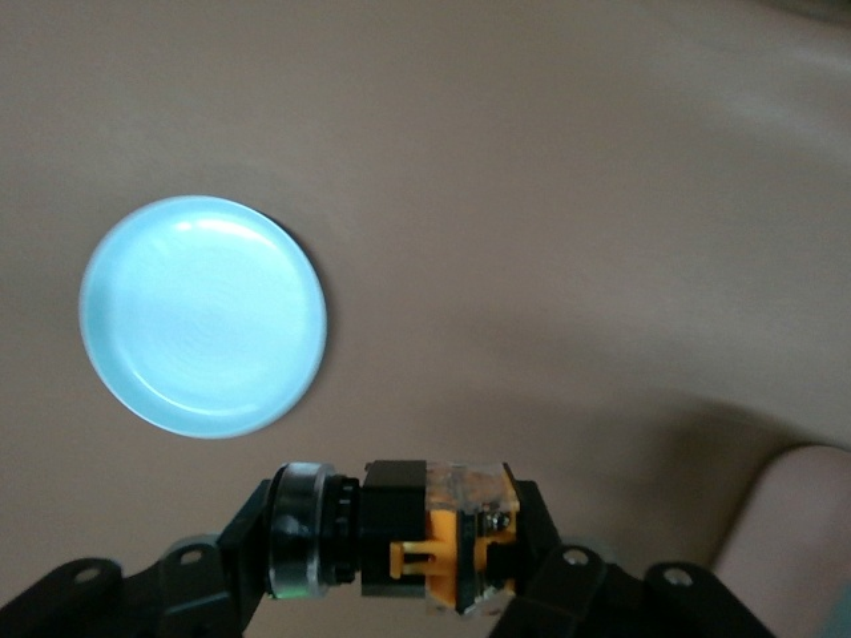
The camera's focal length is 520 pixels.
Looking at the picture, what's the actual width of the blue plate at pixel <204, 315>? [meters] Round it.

0.19 meters.

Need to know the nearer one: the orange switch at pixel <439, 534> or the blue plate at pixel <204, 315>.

The orange switch.

